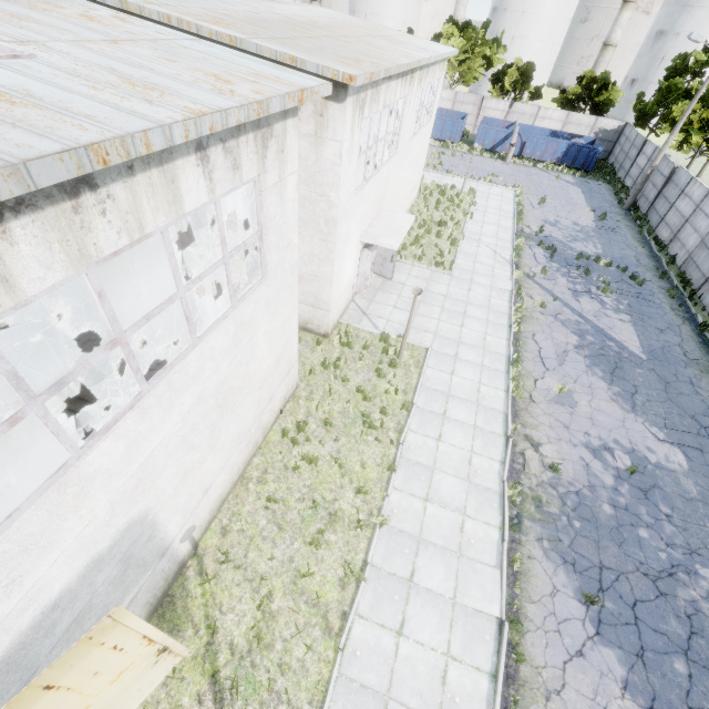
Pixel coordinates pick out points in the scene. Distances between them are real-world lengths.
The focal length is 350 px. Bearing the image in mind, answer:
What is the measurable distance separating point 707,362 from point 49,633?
22.0 m

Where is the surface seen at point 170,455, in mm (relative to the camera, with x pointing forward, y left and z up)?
(5961, 3102, -1704)

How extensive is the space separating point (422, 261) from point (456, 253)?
2.33 m

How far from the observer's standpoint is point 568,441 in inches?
447

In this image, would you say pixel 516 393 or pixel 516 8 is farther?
pixel 516 8

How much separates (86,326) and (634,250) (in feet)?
97.6

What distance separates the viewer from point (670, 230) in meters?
23.5

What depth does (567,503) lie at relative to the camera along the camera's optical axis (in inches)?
387

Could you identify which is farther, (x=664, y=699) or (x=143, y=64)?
(x=664, y=699)

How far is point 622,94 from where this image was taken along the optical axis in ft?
127

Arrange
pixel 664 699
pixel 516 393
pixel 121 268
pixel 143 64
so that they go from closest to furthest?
pixel 143 64
pixel 664 699
pixel 121 268
pixel 516 393

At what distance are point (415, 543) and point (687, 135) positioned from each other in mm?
36670

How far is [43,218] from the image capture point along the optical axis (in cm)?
306

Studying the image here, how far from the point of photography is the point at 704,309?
18.2m

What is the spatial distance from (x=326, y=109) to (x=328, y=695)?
12.4 metres

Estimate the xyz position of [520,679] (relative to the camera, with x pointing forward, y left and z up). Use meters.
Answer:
(7.04, -3.29, -6.46)

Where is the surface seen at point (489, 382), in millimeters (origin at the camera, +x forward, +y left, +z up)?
(12852, -4880, -1024)

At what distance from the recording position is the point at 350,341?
43.7ft

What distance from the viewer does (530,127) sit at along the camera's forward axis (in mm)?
37688

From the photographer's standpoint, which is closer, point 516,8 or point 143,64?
point 143,64

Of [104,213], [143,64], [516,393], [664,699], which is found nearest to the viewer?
[104,213]

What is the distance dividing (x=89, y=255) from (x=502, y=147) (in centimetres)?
4205

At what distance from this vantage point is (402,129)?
14.6 m
